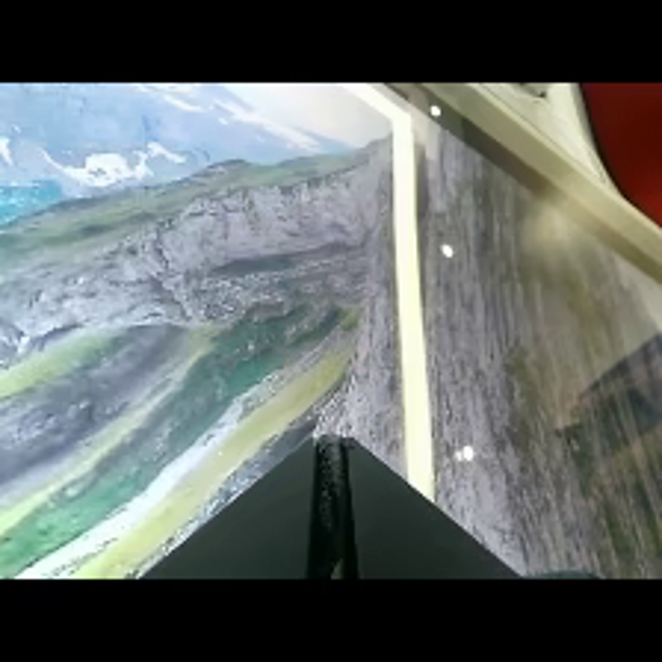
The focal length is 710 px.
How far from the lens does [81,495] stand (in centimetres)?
34.8

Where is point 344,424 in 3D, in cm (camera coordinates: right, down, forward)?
(2.3, 5.6, 48.8)

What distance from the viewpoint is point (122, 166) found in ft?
1.480

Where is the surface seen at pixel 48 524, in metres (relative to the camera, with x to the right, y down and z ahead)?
(-0.122, 0.085, 0.331)

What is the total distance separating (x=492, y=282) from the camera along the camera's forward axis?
2.324 feet

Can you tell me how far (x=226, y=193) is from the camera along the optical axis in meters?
0.503

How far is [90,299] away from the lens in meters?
0.395

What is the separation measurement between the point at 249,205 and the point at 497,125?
1.543 feet

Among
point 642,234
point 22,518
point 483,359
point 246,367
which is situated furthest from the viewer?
point 642,234

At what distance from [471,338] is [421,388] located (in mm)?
107

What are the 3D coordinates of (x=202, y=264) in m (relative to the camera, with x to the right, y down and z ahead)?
(-0.070, -0.050, 0.461)

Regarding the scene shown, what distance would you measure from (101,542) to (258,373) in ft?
0.495

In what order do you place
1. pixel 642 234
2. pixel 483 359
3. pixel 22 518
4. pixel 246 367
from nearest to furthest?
1. pixel 22 518
2. pixel 246 367
3. pixel 483 359
4. pixel 642 234

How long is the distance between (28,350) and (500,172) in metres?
0.625

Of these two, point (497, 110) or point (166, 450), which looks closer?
point (166, 450)

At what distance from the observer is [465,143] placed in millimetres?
796

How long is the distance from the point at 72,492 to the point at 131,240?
0.522 ft

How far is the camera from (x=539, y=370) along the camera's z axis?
27.46 inches

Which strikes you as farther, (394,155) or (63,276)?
(394,155)

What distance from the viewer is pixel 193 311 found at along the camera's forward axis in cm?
44.0

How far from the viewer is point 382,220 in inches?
24.55

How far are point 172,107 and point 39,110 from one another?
10.6cm
